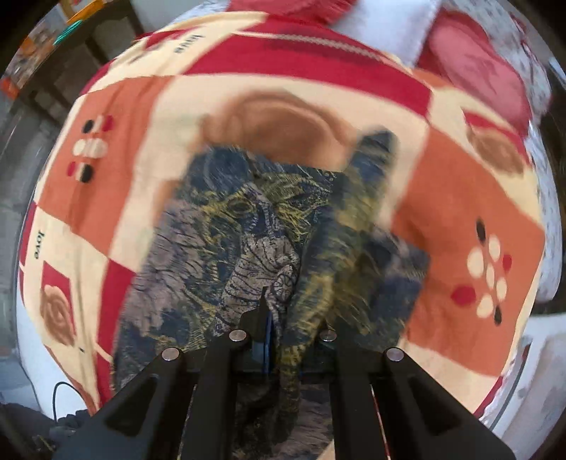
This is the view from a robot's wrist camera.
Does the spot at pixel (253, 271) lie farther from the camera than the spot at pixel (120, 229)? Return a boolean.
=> False
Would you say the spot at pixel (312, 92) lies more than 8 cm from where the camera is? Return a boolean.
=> True
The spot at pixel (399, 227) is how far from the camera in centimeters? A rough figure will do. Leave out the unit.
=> 18
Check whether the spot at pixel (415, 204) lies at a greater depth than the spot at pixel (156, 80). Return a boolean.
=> False
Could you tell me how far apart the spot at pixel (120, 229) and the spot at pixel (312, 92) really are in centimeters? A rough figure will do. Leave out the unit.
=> 27
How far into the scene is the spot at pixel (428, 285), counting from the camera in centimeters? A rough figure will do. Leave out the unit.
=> 18
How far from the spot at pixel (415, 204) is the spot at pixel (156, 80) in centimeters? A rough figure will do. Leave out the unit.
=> 36
